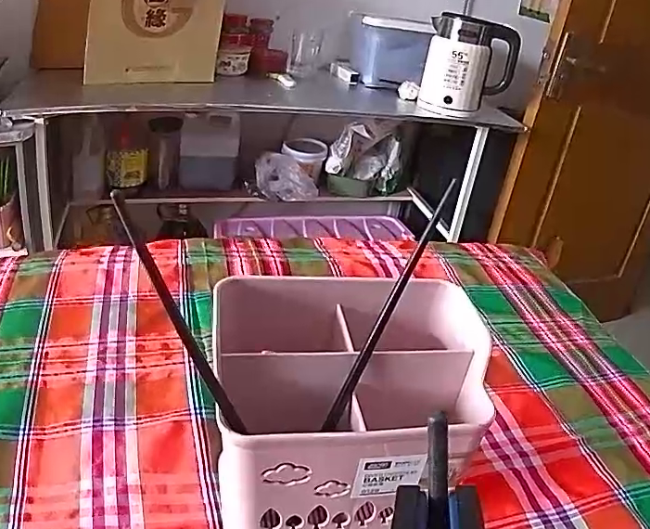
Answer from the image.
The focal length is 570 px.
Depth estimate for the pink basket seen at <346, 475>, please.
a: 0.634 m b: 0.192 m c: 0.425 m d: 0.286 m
d
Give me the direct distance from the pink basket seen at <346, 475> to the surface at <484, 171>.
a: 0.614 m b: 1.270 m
b
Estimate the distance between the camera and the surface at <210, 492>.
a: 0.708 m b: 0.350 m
b
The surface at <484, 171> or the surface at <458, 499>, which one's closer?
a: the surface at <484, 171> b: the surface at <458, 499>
b
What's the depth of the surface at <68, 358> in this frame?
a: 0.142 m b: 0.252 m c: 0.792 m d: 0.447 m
d
